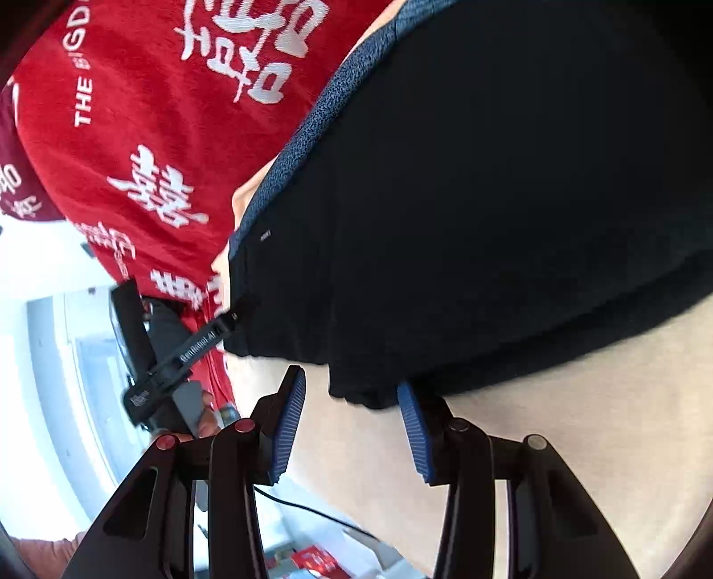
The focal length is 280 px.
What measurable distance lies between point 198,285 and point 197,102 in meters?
0.766

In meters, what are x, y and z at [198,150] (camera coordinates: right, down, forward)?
(-0.212, -0.212, 0.298)

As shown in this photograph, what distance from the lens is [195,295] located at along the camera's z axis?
1115mm

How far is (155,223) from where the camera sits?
1.537 ft

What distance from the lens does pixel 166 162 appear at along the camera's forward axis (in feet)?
1.010

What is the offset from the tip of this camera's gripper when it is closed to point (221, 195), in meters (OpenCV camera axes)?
(-0.224, -0.220, 0.283)

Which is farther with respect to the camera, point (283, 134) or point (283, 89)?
point (283, 134)

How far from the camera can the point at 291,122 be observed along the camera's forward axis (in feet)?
0.886

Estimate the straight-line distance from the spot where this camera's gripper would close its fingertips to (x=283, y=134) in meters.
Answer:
0.309

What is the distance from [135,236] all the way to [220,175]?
0.386 m

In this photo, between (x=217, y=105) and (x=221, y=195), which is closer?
(x=217, y=105)

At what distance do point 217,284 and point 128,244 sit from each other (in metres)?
0.319

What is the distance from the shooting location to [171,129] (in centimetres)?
25.3

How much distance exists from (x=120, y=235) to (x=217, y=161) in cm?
46.2

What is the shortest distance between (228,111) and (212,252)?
44.3 centimetres

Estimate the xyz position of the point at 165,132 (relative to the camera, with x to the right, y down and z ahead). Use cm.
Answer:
(-25.2, -23.0, 25.6)

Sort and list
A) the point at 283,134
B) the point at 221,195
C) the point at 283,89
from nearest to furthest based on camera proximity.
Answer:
the point at 283,89, the point at 283,134, the point at 221,195

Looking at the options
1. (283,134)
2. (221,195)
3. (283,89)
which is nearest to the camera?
(283,89)

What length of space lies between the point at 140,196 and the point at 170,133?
0.196 metres

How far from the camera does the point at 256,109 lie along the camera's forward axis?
0.243 metres

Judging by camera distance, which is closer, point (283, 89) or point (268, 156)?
point (283, 89)

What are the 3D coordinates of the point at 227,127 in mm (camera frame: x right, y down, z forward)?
(-154, -220, 269)

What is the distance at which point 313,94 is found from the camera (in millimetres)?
226

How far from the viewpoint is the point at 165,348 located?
1.221m

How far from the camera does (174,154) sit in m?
0.296
